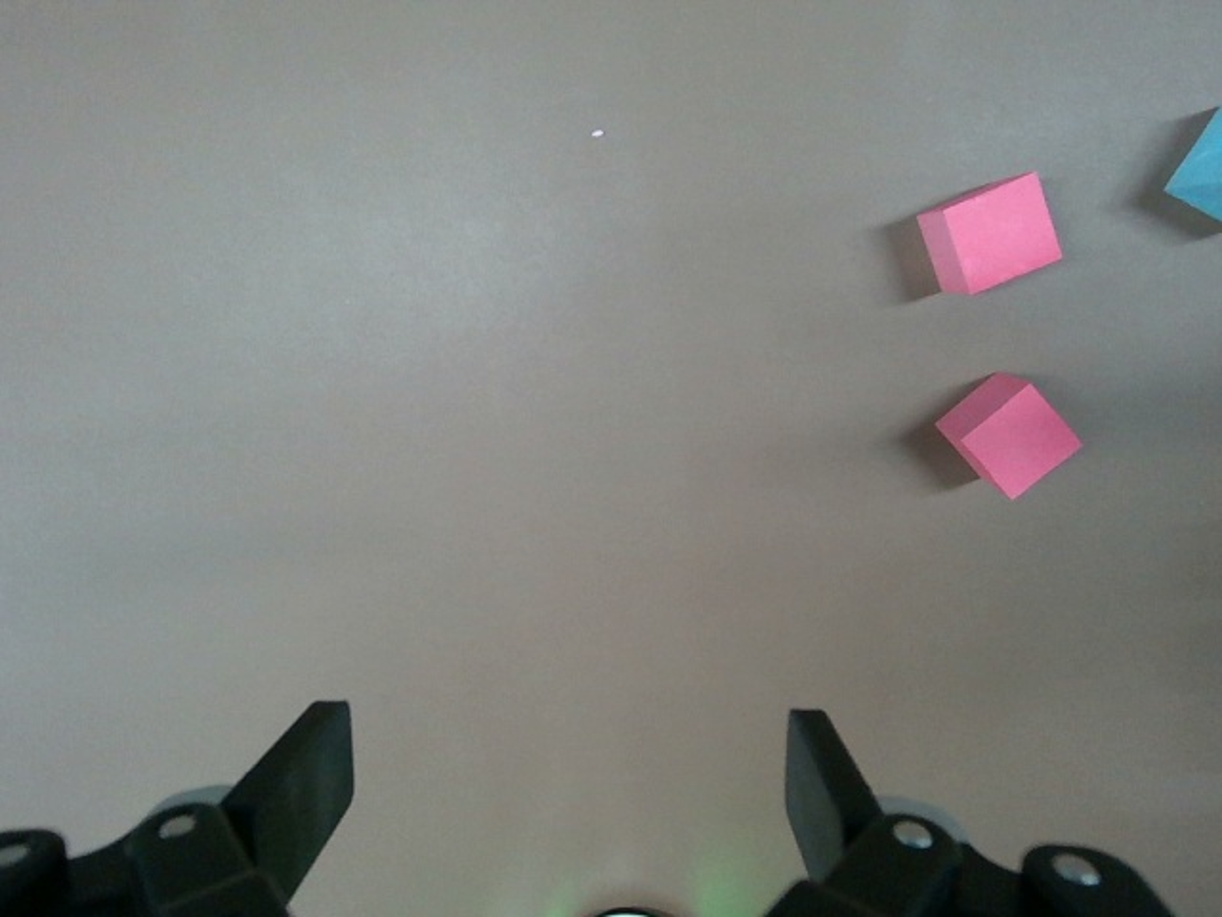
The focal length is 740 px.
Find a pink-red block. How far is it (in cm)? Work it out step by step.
Pixel: (1003, 428)
Opposite edges: (973, 393), (1045, 475)
Apparent span = sqrt((1045 - 973)^2 + (475 - 393)^2) = 109 px
Actual span: about 7.6 cm
Depth = focal length * actual span / apparent span = 740 * 7.6 / 109 = 51.6 cm
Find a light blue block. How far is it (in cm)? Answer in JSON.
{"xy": [1194, 182], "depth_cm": 48.7}
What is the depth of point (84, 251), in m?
0.595
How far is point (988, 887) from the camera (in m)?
0.101
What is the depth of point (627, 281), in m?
0.564
